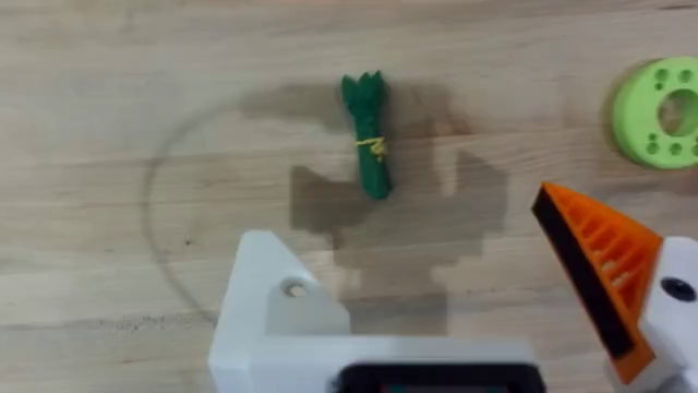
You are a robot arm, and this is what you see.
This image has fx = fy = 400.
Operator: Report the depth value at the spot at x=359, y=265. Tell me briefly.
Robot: I'd estimate 0.35 meters.
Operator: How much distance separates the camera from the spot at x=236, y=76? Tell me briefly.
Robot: Its depth is about 0.32 meters.
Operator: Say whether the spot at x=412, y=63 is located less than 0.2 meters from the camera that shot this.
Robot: no
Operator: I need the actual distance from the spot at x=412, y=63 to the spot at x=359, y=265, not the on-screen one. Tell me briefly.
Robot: Approximately 0.17 meters.
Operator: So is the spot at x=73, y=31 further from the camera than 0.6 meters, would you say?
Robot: no
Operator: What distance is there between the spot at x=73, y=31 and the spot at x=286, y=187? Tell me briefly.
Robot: Estimated: 0.21 meters.
